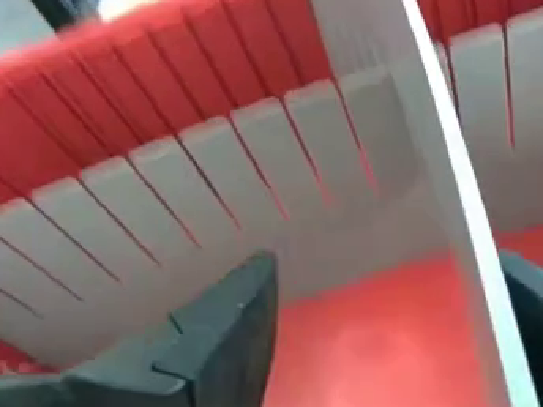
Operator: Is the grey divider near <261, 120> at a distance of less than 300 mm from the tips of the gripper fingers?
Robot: Yep.
